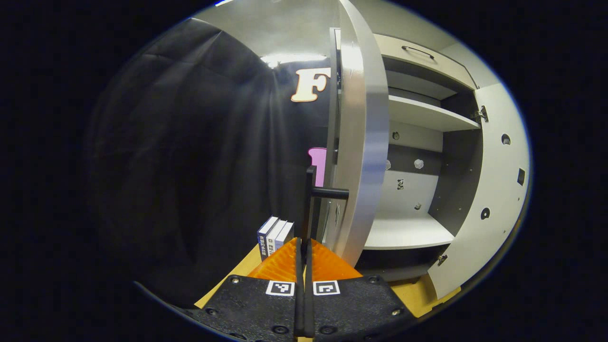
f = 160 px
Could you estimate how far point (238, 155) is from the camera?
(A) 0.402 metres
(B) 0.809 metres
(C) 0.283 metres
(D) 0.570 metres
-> A
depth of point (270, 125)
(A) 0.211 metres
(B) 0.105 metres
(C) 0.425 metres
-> C
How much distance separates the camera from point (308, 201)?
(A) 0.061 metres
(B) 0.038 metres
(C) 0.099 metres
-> C
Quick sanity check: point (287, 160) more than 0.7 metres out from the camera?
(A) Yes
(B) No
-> B
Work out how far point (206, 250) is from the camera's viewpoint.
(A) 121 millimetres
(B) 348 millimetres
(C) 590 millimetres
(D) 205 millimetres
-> B
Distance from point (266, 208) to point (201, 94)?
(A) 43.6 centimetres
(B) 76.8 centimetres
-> A
